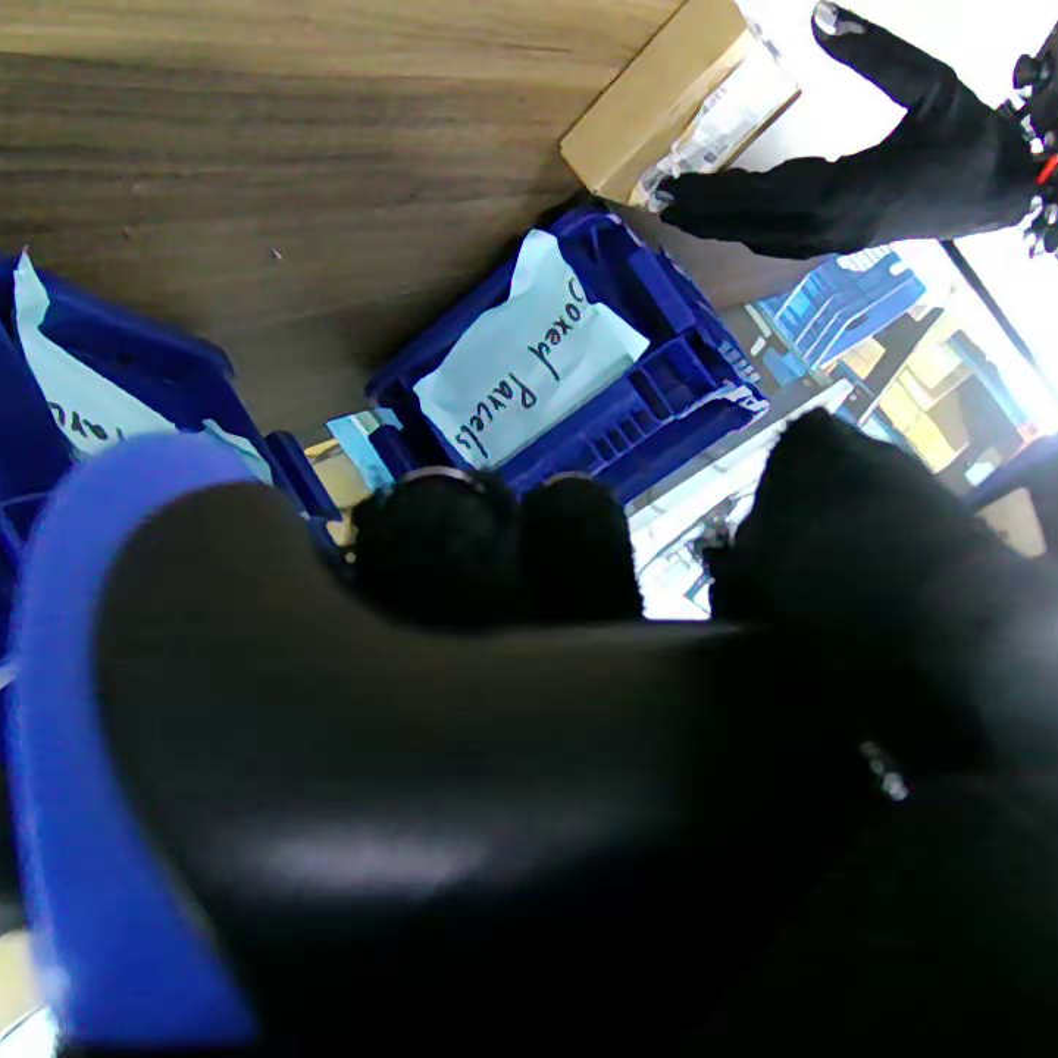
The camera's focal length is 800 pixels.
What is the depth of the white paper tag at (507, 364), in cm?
50.7
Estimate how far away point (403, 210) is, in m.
0.391
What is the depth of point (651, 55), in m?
0.393
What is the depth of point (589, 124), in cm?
41.6
